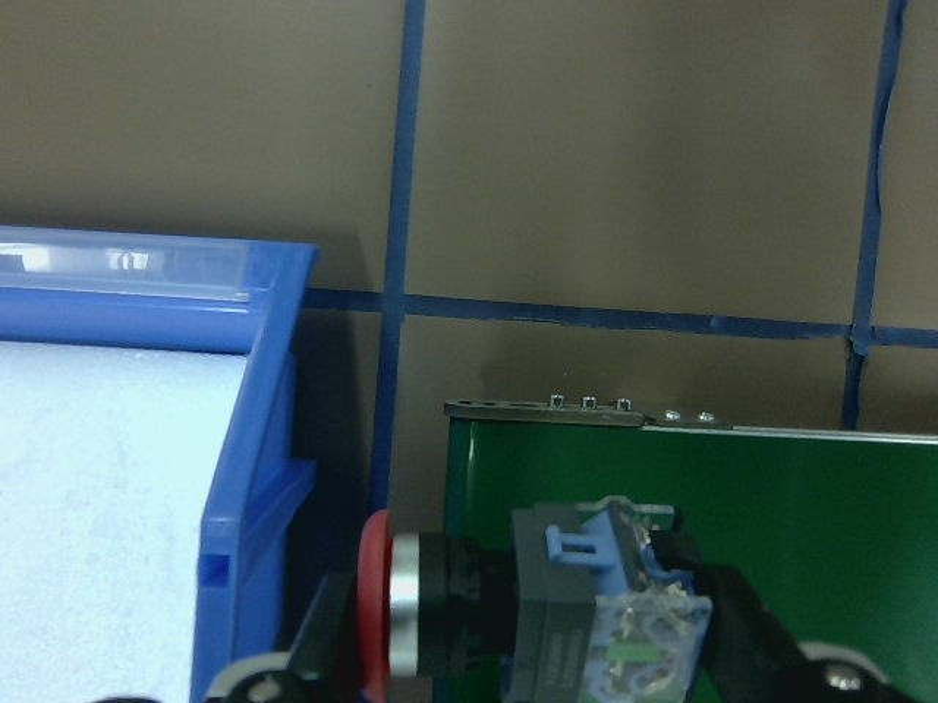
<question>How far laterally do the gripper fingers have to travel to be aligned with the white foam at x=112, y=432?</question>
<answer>left by 0.178 metres</answer>
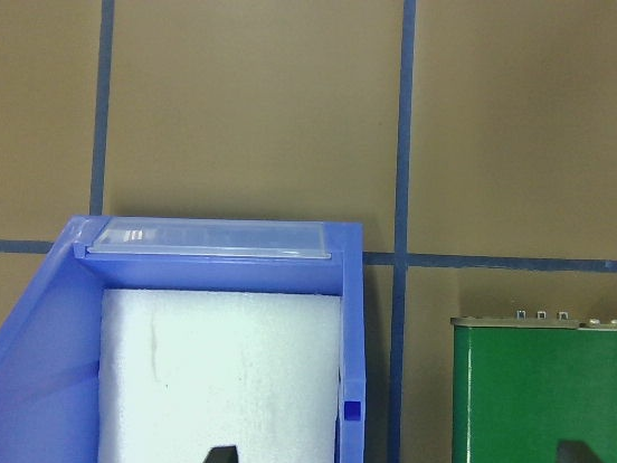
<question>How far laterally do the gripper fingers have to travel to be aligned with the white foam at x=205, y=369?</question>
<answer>left by 0.120 metres</answer>
